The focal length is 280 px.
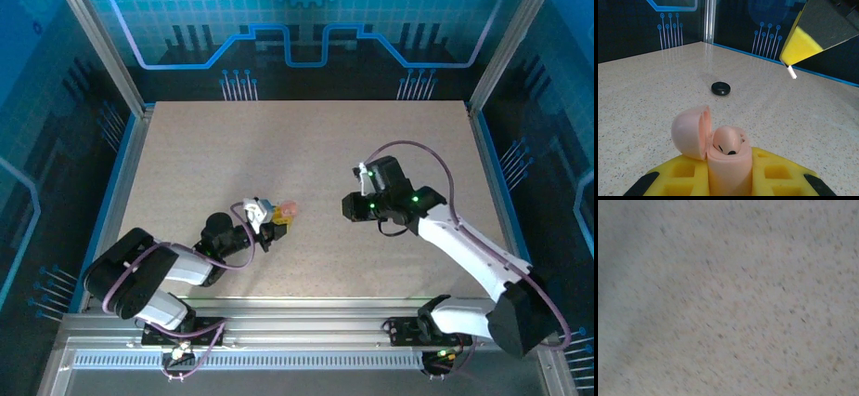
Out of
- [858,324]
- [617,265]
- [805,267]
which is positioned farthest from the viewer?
[617,265]

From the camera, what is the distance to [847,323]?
0.218 m

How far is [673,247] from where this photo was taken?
0.298 metres

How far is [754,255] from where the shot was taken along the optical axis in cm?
25.9

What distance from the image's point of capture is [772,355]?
0.783 feet

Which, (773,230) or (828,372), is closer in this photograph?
(828,372)

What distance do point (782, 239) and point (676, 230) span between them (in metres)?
0.117

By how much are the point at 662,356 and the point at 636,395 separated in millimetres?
54

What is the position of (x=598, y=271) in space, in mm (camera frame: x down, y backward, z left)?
(-33, -341, 161)

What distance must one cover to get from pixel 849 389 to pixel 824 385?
18mm

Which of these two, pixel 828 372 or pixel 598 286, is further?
pixel 598 286

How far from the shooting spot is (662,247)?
304 mm

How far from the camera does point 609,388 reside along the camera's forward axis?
0.310m

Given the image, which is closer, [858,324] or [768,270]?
[858,324]

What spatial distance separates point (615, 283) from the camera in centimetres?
32.7

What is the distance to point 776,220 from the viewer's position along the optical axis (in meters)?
0.254

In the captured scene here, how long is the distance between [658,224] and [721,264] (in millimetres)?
96

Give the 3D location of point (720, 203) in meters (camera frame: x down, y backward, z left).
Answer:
(-0.094, -0.281, 0.008)

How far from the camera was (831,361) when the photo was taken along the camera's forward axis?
0.219 meters

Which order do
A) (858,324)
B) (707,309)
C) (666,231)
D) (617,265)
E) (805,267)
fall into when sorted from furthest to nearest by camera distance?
(617,265)
(666,231)
(707,309)
(805,267)
(858,324)

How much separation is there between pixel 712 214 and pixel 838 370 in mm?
188

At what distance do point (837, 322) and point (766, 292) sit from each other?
0.214 feet

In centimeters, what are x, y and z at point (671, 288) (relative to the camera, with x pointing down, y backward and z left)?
(-1.0, -29.2, 6.0)
